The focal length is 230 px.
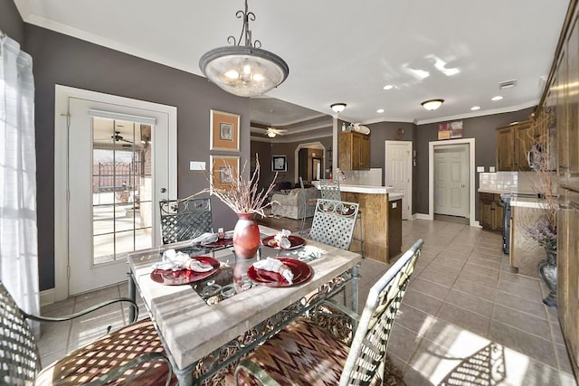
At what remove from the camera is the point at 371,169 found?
20.5 ft

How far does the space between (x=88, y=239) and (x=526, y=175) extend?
7214 millimetres

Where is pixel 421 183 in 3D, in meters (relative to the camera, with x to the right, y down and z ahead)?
(3.57, -0.27, 6.30)

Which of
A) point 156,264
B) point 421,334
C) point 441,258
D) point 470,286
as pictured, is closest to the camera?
point 156,264

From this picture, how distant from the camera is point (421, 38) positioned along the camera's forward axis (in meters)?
2.44

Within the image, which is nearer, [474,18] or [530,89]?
[474,18]

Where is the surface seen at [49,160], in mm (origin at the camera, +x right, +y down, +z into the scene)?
(-2249, -305, 2174)

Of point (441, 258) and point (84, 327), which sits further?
point (441, 258)

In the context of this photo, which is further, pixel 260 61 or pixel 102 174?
pixel 102 174

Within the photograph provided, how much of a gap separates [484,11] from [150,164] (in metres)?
3.67

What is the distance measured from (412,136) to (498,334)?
209 inches

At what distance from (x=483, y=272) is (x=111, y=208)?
14.6 feet

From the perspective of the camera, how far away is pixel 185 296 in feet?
3.16

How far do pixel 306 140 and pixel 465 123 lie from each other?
16.9ft

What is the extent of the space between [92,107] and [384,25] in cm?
302

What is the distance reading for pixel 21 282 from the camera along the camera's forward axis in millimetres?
1647

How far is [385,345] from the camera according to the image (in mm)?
873

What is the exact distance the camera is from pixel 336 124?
5.77m

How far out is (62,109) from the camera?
2.22 m

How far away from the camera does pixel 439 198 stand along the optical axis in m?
6.86

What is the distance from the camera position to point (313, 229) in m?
2.04

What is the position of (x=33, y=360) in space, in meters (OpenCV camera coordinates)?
(-0.97, 0.64, 0.88)

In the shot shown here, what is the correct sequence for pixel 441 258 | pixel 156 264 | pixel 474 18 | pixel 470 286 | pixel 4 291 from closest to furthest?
1. pixel 4 291
2. pixel 156 264
3. pixel 474 18
4. pixel 470 286
5. pixel 441 258
